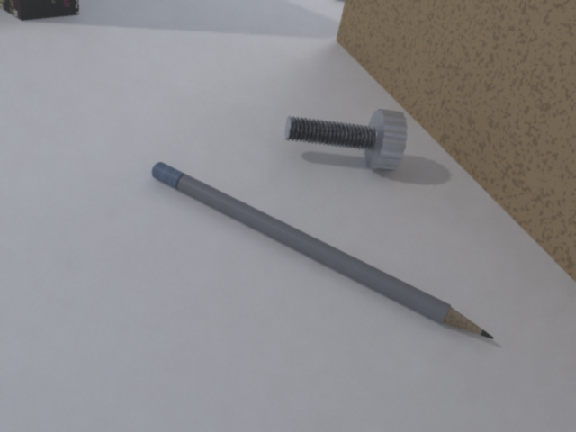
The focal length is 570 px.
From the viewpoint of this photo, the bolt @ column 372, row 138 is 0.267 m away.
The camera depth at the point at column 423, row 118 is 0.331 m.
The camera is separated from the pen @ column 317, row 249 by 0.206 m.
The 3D distance between the pen @ column 317, row 249 and the bolt @ column 372, row 138 comes to 0.083 m.
The camera depth at the point at column 300, row 135 is 0.263 m.
The point at column 482, row 357 lies at roughly 0.185 m from the camera.
The z-distance from the camera to the point at column 442, row 322 is 0.191 m.
The range from the camera to the point at column 435, row 413 is 0.163 m.
